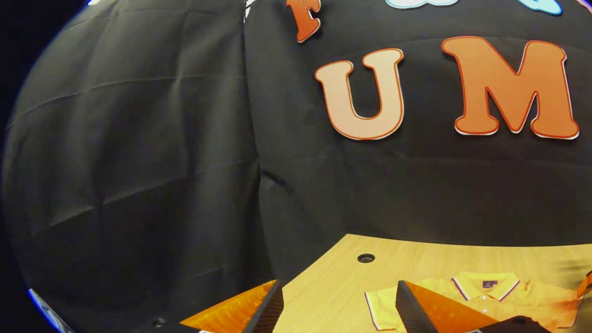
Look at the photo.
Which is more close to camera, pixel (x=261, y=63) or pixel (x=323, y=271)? pixel (x=323, y=271)
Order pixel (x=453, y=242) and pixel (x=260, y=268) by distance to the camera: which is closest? pixel (x=453, y=242)
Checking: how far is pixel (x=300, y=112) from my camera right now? 83.3 cm
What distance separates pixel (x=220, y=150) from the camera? 78.8 cm
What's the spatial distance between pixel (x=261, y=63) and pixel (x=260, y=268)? 95.0 cm
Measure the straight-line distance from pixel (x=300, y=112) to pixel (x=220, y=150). 33.2 cm
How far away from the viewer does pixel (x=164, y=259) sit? 60.9 cm
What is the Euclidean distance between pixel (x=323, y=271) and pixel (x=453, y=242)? 43.3 cm
